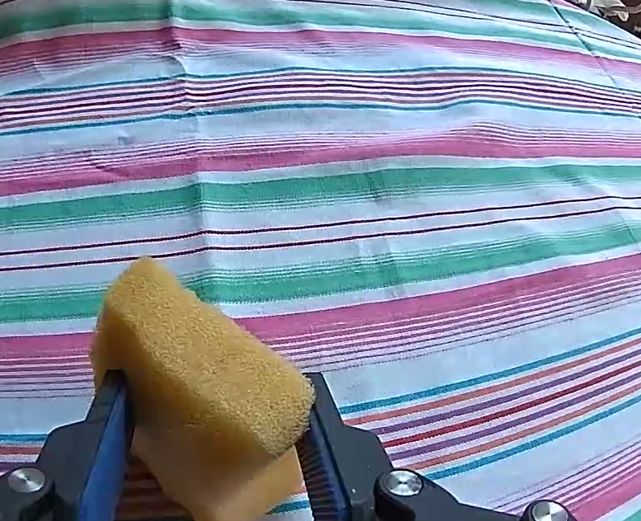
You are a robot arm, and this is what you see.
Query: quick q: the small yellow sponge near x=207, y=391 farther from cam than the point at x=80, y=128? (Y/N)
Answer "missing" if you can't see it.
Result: N
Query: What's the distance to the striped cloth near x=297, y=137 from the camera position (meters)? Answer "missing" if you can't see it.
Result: 0.236
